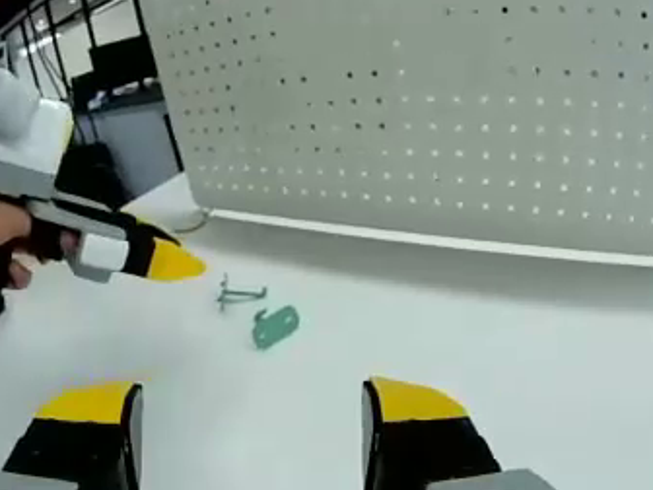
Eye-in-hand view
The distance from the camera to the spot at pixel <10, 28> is 425 centimetres.
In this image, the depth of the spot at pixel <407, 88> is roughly 35 centimetres.
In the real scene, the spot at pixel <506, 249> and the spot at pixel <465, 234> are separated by 5 centimetres, point to point.
